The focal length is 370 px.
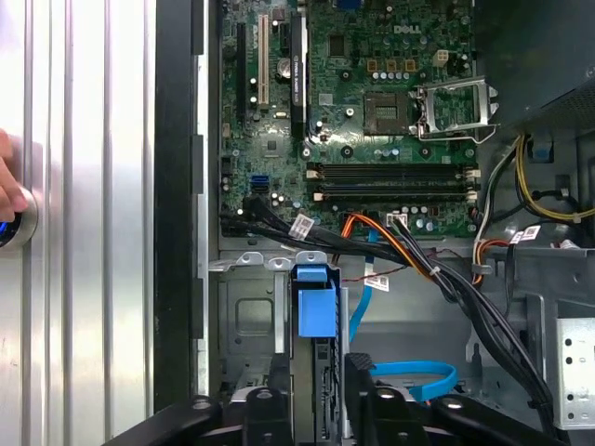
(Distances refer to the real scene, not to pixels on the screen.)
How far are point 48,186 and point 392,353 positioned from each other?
14.94 inches

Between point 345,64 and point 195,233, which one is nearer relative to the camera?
point 195,233

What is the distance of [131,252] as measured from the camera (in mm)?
364

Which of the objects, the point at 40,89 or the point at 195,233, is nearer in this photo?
the point at 195,233

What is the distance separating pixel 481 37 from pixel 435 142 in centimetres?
11.3

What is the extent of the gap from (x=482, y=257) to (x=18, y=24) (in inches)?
20.02

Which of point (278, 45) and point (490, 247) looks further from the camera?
point (278, 45)

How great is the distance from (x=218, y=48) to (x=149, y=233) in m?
0.19

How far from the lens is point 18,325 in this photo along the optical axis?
35.9cm

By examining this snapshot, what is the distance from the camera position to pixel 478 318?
25.7cm

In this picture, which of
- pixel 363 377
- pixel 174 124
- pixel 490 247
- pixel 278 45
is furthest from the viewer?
pixel 278 45

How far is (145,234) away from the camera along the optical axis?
366 mm

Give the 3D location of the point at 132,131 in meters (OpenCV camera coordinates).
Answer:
(-0.164, -0.096, 0.369)

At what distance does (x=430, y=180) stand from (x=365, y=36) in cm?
15.4

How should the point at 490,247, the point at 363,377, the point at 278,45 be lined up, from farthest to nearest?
the point at 278,45 → the point at 490,247 → the point at 363,377

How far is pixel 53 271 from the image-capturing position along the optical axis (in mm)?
362

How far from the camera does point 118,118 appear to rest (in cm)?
36.9

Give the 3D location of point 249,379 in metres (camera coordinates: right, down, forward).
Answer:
(-0.044, 0.146, 0.353)

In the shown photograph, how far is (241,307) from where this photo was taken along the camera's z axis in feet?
1.17

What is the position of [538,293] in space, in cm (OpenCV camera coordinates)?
(17.7, 4.8, 26.5)

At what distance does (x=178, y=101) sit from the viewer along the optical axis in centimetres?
19.2

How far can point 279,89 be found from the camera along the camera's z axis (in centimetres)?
35.1

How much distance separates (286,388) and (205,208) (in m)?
0.11
